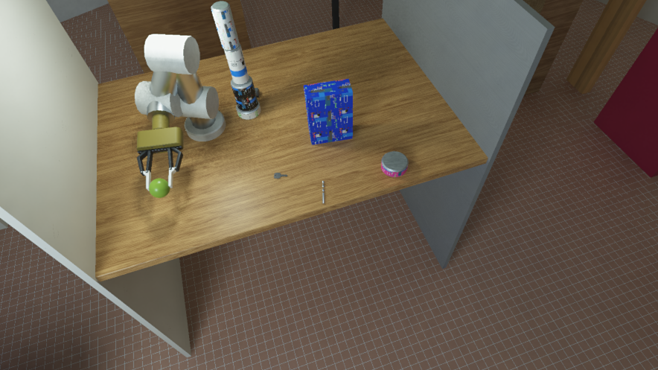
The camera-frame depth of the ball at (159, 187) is 3.7 ft.
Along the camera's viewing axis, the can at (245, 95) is 4.5 ft out.
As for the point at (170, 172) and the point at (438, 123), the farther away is the point at (438, 123).
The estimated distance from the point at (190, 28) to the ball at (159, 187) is 6.1 ft.
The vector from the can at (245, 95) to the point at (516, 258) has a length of 5.0 ft.
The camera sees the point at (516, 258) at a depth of 6.5 ft.
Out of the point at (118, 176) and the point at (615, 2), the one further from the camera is the point at (615, 2).
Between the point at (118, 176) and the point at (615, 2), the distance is 8.8 ft.
